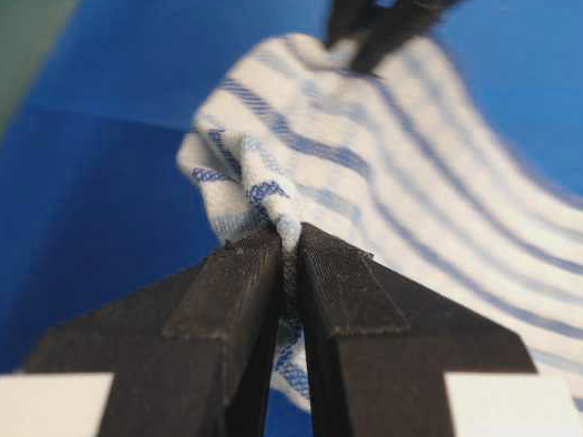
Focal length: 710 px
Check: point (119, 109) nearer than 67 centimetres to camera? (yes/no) yes
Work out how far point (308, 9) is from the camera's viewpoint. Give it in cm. 35.6 centimetres
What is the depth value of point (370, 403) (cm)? 7.8 centimetres
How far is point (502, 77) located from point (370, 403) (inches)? 10.9 inches
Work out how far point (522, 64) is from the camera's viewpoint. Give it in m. 0.328 metres
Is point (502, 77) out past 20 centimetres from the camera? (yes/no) yes
